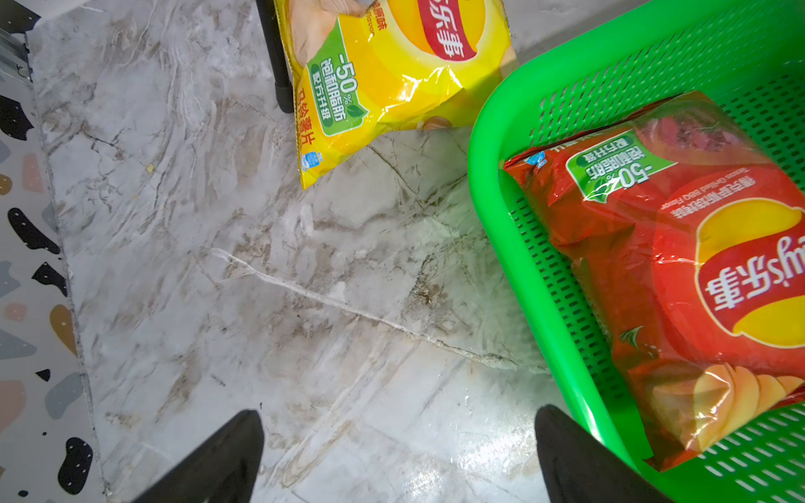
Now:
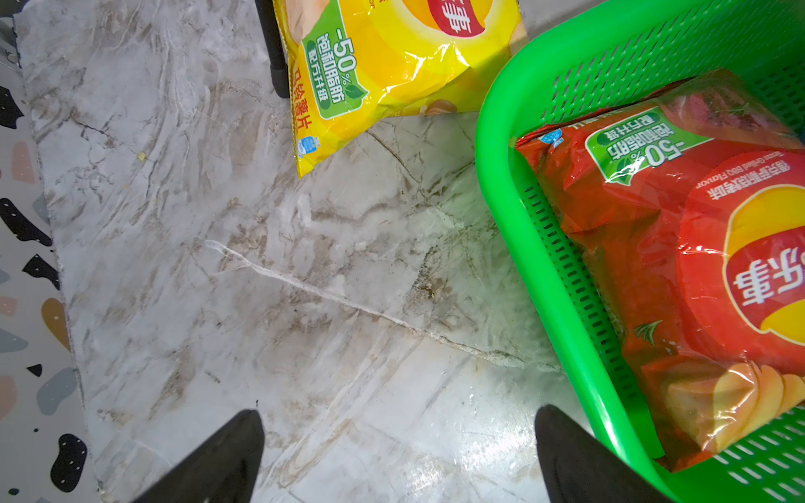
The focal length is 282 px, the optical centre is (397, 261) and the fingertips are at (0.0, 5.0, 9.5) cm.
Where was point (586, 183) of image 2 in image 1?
[567, 201]
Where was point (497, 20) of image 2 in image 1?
[488, 45]
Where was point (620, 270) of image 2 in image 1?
[603, 279]
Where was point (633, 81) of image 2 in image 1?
[615, 101]
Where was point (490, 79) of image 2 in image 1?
[482, 99]
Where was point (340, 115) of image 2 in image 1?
[342, 132]
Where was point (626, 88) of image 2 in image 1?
[608, 107]
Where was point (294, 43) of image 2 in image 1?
[299, 65]
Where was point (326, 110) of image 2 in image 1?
[328, 128]
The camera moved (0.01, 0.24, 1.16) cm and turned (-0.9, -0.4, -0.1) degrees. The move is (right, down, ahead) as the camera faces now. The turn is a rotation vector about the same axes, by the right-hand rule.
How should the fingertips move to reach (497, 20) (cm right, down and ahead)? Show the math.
In image 1: (488, 45)
Lens distortion: small
Without the rotation = (488, 45) rotated by (0.9, 0.4, 0.1) degrees = (492, 38)
Shift in y = 38 − 20 = 18 px
Pixels from centre = 38 − 261 = -223 px
Depth = (focal length × move down − pixels from centre × move ahead) ÷ shift = (282 × 0.24 − (-223) × 1.16) ÷ 18 = (67.68 − (-258.68)) ÷ 18 = 326.36 ÷ 18 = 18.1 cm
Right of the camera ≈ 6.5 cm
Down from the camera ≈ -14.5 cm
From the fingertips = (right, down, depth) − fingertips = (6.5, -14.5, 18.1) − (0.0, 5.0, 9.5) = (6.5, -19.5, 8.6) cm
Between the fingers? no
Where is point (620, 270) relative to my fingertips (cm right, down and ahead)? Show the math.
In image 1: (603, 279)
Lens distortion: small
Without the rotation = (603, 279) rotated by (0.9, 0.4, 0.1) degrees = (606, 275)
Shift in x = 606 − 620 = -14 px
Pixels from centre = 606 − 397 = 209 px
Depth = (focal length × move right − pixels from centre × move ahead) ÷ shift = (282 × 0.01 − 209 × 1.16) ÷ (-14) = (2.82 − 242.44) ÷ (-14) = -239.62 ÷ (-14) = 17.1 cm
Right of the camera = (x − centre x) × depth ÷ focal length = (620 − 397) × 17.1 ÷ 282 = 13.5 cm
Down from the camera = (y − centre y) × depth ÷ focal length = (270 − 261) × 17.1 ÷ 282 = 0.5 cm
From the fingertips = (right, down, depth) − fingertips = (13.5, 0.5, 17.1) − (0.0, 5.0, 9.5) = (13.5, -4.5, 7.6) cm
Between the fingers? no
